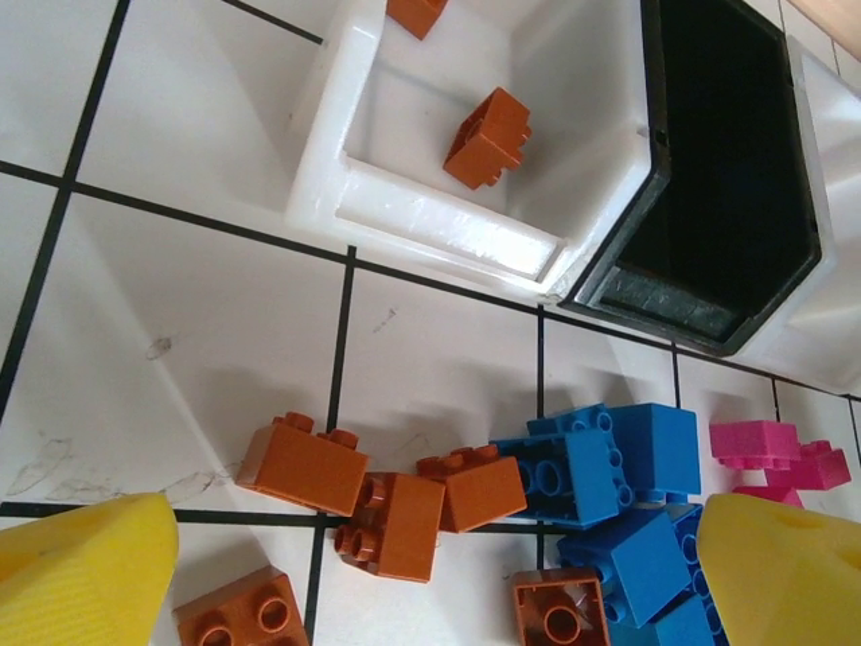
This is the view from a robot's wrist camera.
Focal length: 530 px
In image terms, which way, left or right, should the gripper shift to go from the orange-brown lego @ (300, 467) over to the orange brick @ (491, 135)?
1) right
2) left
1)
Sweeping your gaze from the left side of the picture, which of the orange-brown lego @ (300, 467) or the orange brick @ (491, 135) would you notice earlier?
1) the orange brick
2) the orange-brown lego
2)
